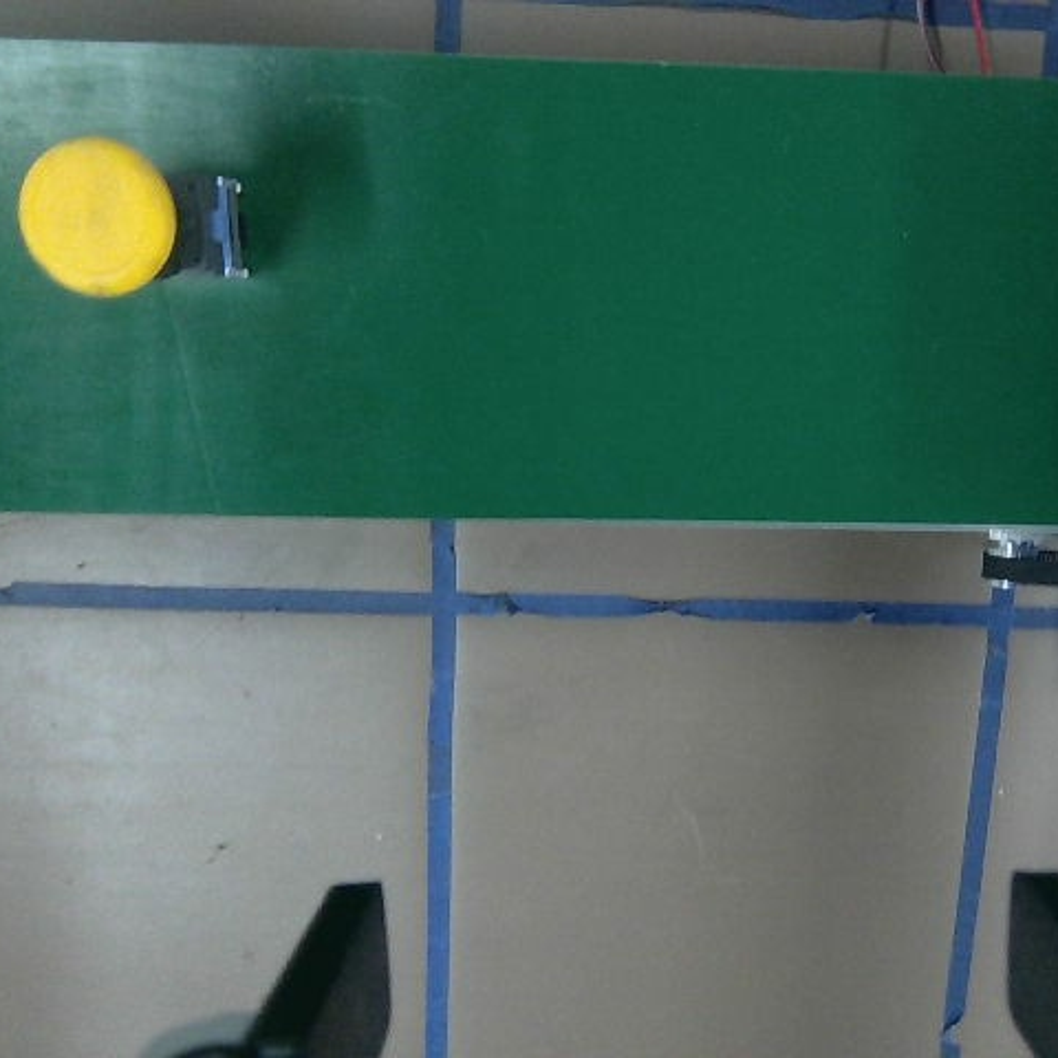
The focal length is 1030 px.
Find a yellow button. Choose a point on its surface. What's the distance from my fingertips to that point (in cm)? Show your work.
Where the fingertips would meet: at (690, 898), depth ~ 16.0 cm
Yellow button: at (98, 221), depth ~ 29.5 cm
Forward = object depth - fingertip depth = 29.5 - 16.0 = 13.5 cm
Right of the fingertips ~ -16.1 cm
Down from the fingertips ~ -14.7 cm
Total distance = sqrt(forward**2 + right**2 + down**2) = sqrt(13.5**2 + (-16.1)**2 + (-14.7)**2) = 25.6 cm
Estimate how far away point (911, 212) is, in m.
0.337
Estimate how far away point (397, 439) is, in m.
0.339
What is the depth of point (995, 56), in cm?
39.9
